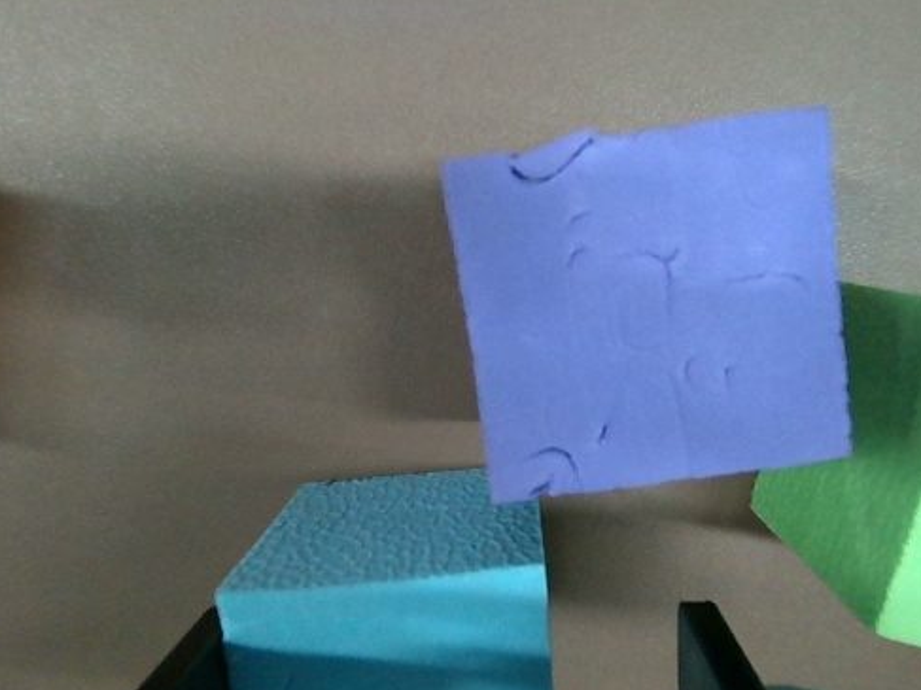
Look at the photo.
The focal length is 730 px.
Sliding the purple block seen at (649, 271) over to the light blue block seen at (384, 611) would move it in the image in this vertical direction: down.
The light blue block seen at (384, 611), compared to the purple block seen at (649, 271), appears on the left side in the image.
